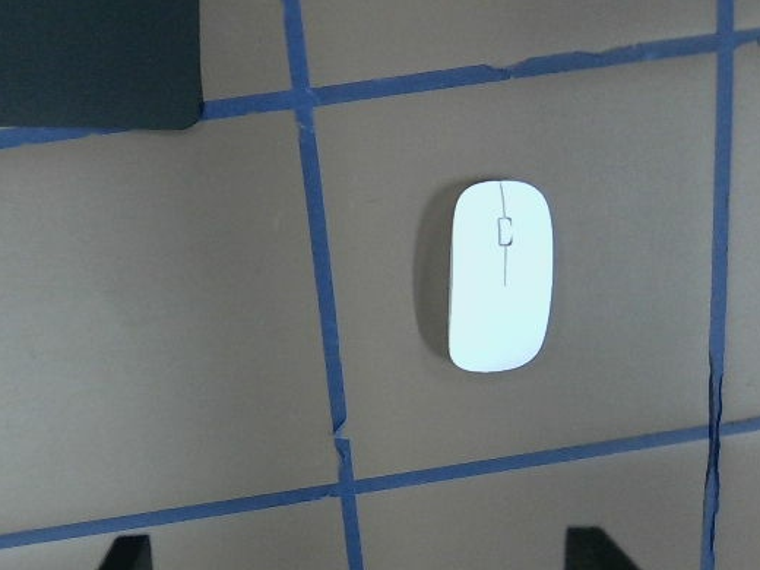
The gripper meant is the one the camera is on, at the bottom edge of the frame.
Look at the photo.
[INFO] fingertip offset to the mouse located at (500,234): Right by 10 cm, up by 8 cm and forward by 22 cm
